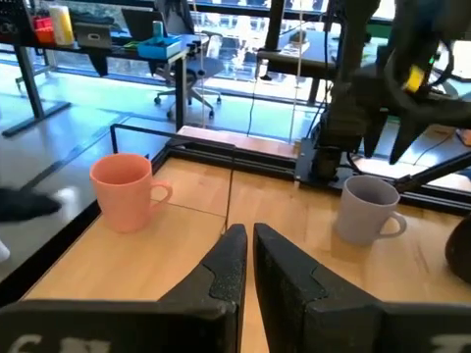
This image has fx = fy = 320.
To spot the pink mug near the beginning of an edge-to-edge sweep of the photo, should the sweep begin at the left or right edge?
left

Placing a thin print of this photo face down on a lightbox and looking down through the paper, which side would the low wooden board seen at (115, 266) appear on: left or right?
right

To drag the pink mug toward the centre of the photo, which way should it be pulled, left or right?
right

